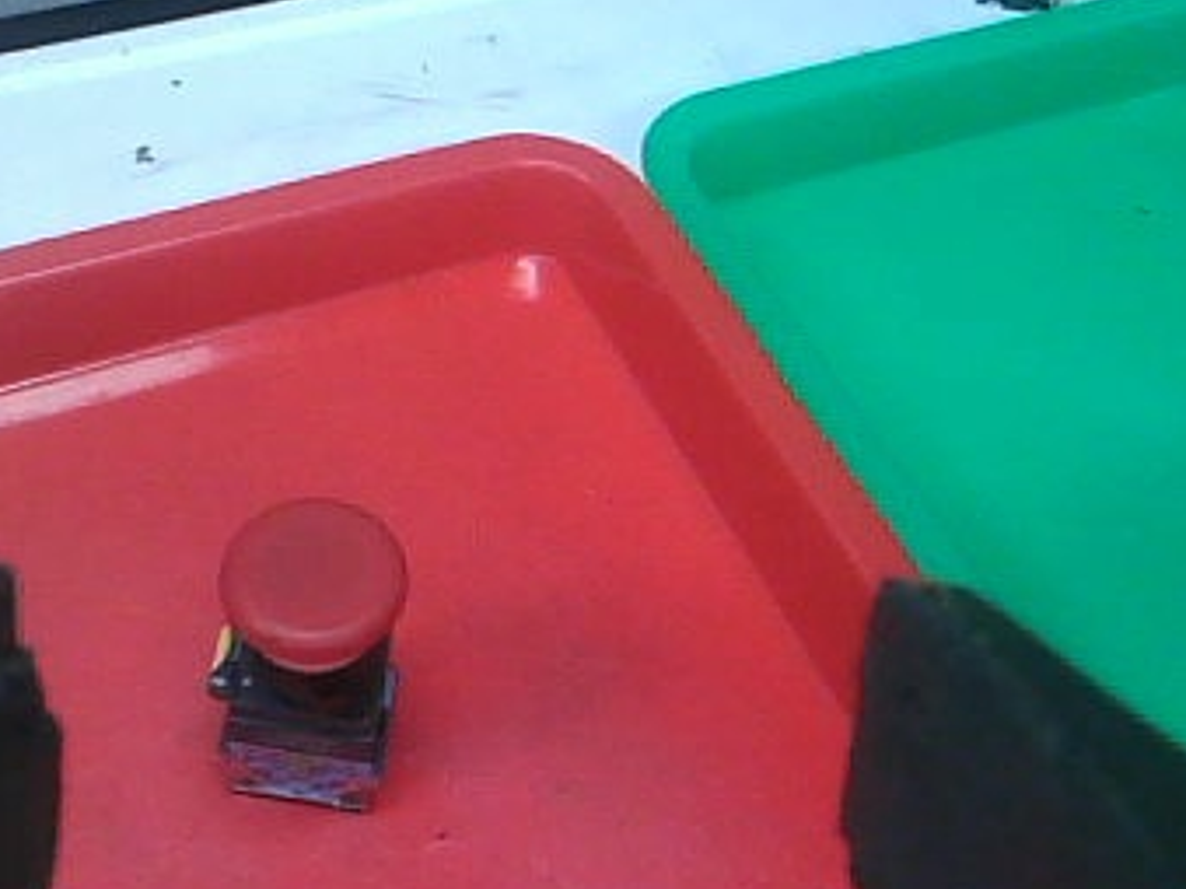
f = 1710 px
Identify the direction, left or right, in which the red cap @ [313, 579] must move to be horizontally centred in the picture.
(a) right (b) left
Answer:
a
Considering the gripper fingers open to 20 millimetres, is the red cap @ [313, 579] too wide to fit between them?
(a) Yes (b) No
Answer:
a
